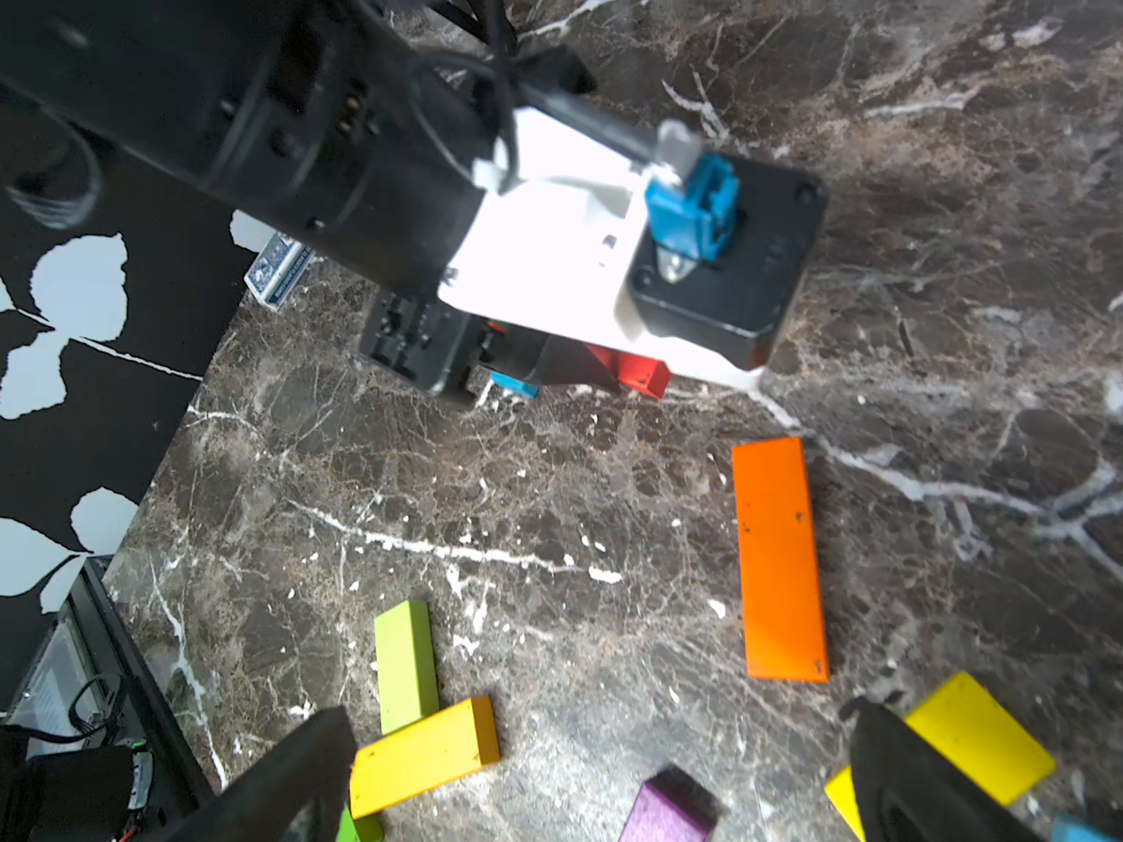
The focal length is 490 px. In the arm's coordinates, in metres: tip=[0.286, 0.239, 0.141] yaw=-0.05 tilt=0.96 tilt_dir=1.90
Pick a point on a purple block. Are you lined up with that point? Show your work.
Purple block: at (659, 833)
Where the gripper would land if lowered straight down: (744, 705)
Gap right in the image ≈ -0.034 m
Gap up in the image ≈ -0.042 m
Image right, in the arm's axes = (cos(yaw), sin(yaw)) = (cos(-0.05), sin(-0.05)) = (0.999, -0.050)
Image up, in the arm's axes = (-sin(yaw), cos(yaw)) = (0.050, 0.999)
Move = gap right × image right + gap up × image up = -0.034 × (0.999, -0.050) + (-0.042) × (0.050, 0.999) = (-0.036, -0.040) m
Goal = tip + move = (0.286, 0.239) + (-0.036, -0.040) = (0.250, 0.199) m
Distance to move = √((-0.036)² + (-0.040)²) = 0.054 m
Lined up (within 0.02 m)? 0.054 ≥ 0.02, so no
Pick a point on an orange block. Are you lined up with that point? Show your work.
Orange block: at (777, 559)
Where the gripper would land if lowered straight down: (744, 705)
Gap right in the image ≈ 0.023 m
Gap up in the image ≈ 0.050 m
Image right, in the arm's axes = (cos(yaw), sin(yaw)) = (cos(-0.05), sin(-0.05)) = (0.999, -0.050)
Image up, in the arm's axes = (-sin(yaw), cos(yaw)) = (0.050, 0.999)
Move = gap right × image right + gap up × image up = 0.023 × (0.999, -0.050) + 0.050 × (0.050, 0.999) = (0.025, 0.049) m
Goal = tip + move = (0.286, 0.239) + (0.025, 0.049) = (0.311, 0.288) m
Distance to move = √(0.025² + 0.049²) = 0.055 m
Lined up (within 0.02 m)? 0.055 ≥ 0.02, so no
